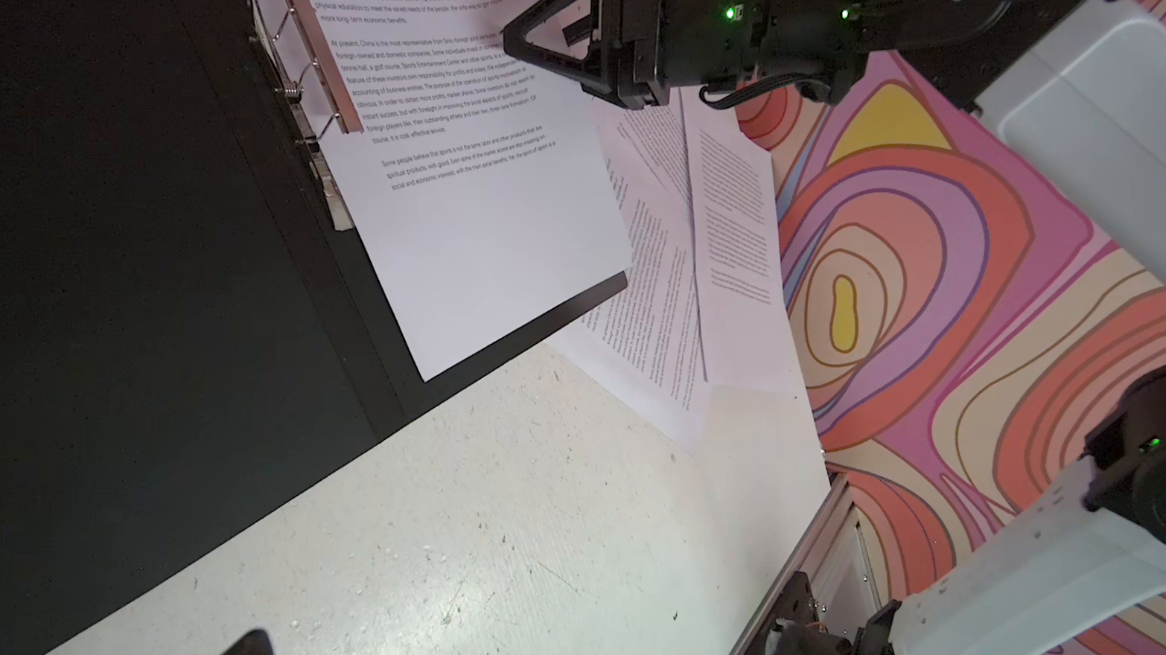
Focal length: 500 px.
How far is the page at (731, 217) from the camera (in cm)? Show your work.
Actual size ≈ 30.4 cm
Edges: (716, 110), (757, 389)
Size in the image = √((757 − 716)² + (389 − 110)²) = 282 px
Depth = focal length × actual size ÷ size in the image = 500 × 30.4 ÷ 282 = 53.9 cm
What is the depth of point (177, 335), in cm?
21.6
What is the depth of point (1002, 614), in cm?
34.4
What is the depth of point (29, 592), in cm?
17.8
